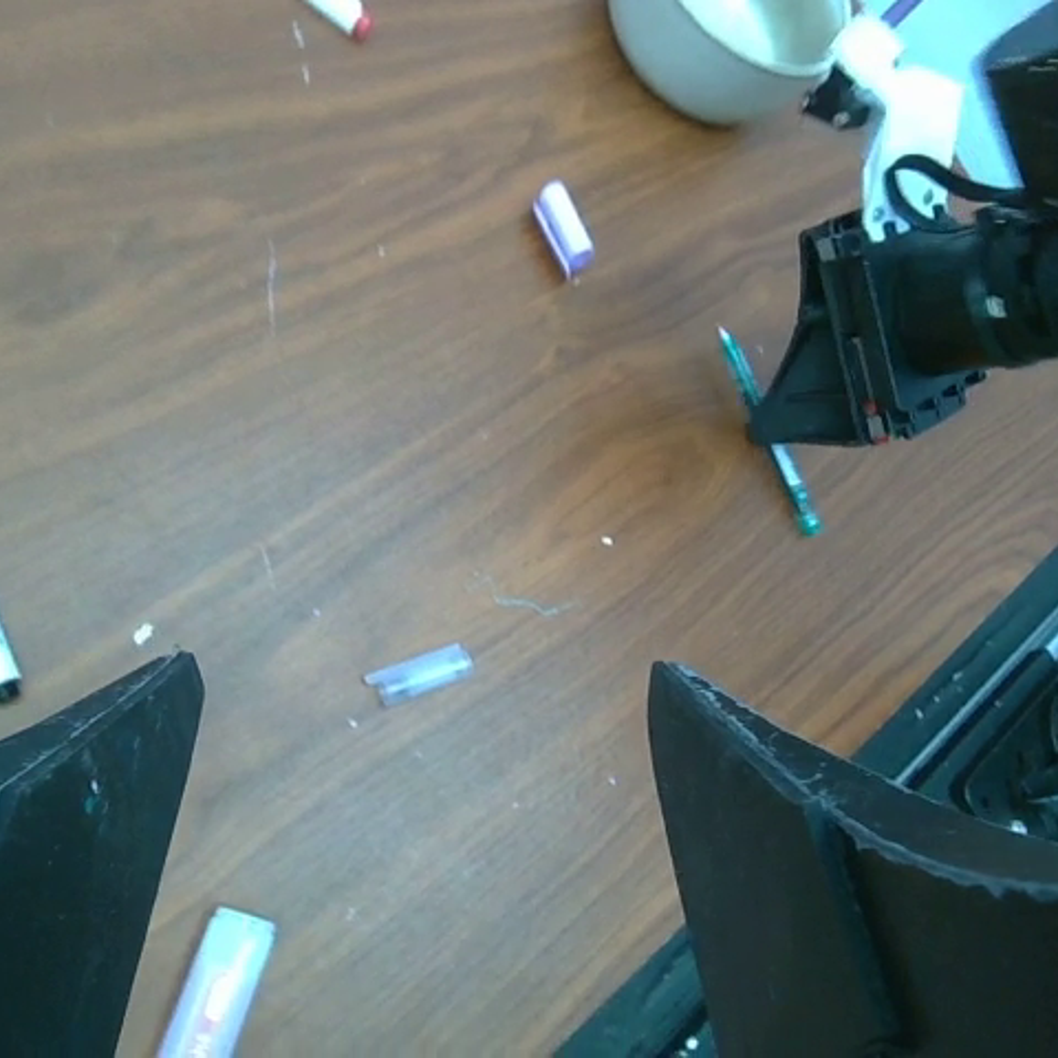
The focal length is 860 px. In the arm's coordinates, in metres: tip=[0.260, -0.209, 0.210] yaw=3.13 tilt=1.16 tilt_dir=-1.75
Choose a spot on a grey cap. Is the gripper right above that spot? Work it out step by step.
Grey cap: at (415, 671)
Spot straight below the gripper: (242, 737)
Gap right in the image ~ 0.068 m
Gap up in the image ~ 0.028 m
Image right, in the arm's axes = (cos(yaw), sin(yaw)) = (cos(3.13), sin(3.13)) = (-1.000, 0.012)
Image up, in the arm's axes = (-sin(yaw), cos(yaw)) = (-0.012, -1.000)
Move = gap right * image right + gap up * image up = 0.068 * (-1.000, 0.012) + 0.028 * (-0.012, -1.000) = (-0.068, -0.027) m
New position = tip + move = (0.260, -0.209) + (-0.068, -0.027) = (0.192, -0.236) m
Length of the move = sqrt((-0.068)**2 + (-0.027)**2) = 0.073 m
Lined up (within 0.02 m)? 0.073 >= 0.02, so no
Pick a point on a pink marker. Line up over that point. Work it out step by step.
Pink marker: at (214, 986)
Spot straight below the gripper: (242, 737)
Gap right in the image ~ -0.005 m
Gap up in the image ~ -0.085 m
Image right, in the arm's axes = (cos(yaw), sin(yaw)) = (cos(3.13), sin(3.13)) = (-1.000, 0.012)
Image up, in the arm's axes = (-sin(yaw), cos(yaw)) = (-0.012, -1.000)
Move = gap right * image right + gap up * image up = -0.005 * (-1.000, 0.012) + (-0.085) * (-0.012, -1.000) = (0.006, 0.085) m
New position = tip + move = (0.260, -0.209) + (0.006, 0.085) = (0.266, -0.124) m
Length of the move = sqrt(0.006**2 + 0.085**2) = 0.085 m
Lined up before the move (within 0.02 m)? 0.085 >= 0.02, so no
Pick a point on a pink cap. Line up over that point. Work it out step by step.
Pink cap: at (560, 228)
Spot straight below the gripper: (242, 737)
Gap right in the image ~ 0.135 m
Gap up in the image ~ 0.251 m
Image right, in the arm's axes = (cos(yaw), sin(yaw)) = (cos(3.13), sin(3.13)) = (-1.000, 0.012)
Image up, in the arm's axes = (-sin(yaw), cos(yaw)) = (-0.012, -1.000)
Move = gap right * image right + gap up * image up = 0.135 * (-1.000, 0.012) + 0.251 * (-0.012, -1.000) = (-0.138, -0.249) m
New position = tip + move = (0.260, -0.209) + (-0.138, -0.249) = (0.122, -0.458) m
Length of the move = sqrt((-0.138)**2 + (-0.249)**2) = 0.285 m
Lined up before the move (within 0.02 m)? 0.285 >= 0.02, so no
